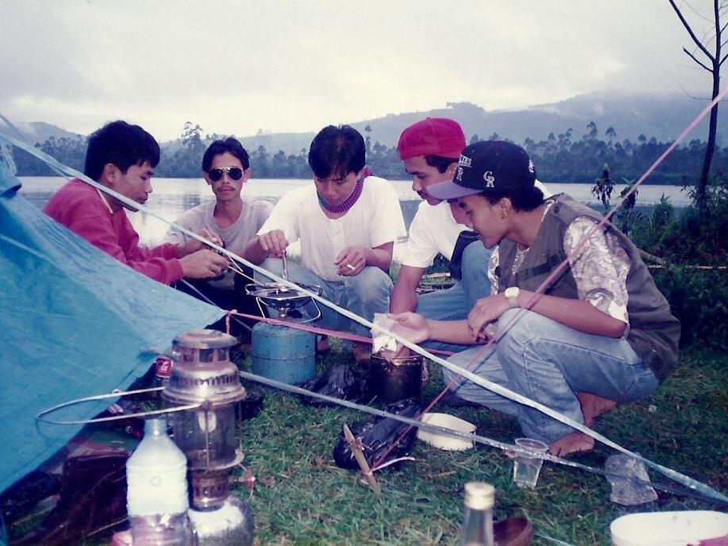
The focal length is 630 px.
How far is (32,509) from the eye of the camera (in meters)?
2.04

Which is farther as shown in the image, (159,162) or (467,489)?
(159,162)

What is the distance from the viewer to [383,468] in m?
2.58

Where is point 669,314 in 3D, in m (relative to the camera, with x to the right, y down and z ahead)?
(1.26, 0.17, 2.61)

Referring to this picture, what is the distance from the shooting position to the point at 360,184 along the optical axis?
4270 millimetres

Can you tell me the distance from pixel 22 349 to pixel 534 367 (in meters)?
1.90

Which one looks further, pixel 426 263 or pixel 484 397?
pixel 426 263

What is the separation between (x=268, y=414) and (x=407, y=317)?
0.89m

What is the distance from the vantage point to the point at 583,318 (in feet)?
8.03

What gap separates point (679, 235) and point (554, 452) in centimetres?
354

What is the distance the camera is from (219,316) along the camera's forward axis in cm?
249

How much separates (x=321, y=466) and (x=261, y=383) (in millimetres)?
1042

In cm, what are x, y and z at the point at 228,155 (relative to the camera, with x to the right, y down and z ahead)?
(-90, -78, 421)

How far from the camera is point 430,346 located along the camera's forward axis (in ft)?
12.0

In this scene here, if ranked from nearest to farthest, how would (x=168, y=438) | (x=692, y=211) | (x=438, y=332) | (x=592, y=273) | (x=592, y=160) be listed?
(x=168, y=438) → (x=592, y=273) → (x=438, y=332) → (x=692, y=211) → (x=592, y=160)

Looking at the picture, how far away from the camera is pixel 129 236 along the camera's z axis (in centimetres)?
333

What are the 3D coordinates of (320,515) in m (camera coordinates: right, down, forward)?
(-0.15, 0.85, 2.23)

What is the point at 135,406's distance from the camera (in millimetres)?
3001

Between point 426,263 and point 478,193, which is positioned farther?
point 426,263

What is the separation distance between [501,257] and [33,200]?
2153mm

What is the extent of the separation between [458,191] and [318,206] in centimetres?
175

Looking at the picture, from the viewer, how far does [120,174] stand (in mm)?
3328

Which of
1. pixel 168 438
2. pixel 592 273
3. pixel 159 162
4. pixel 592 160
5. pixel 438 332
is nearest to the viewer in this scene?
pixel 168 438
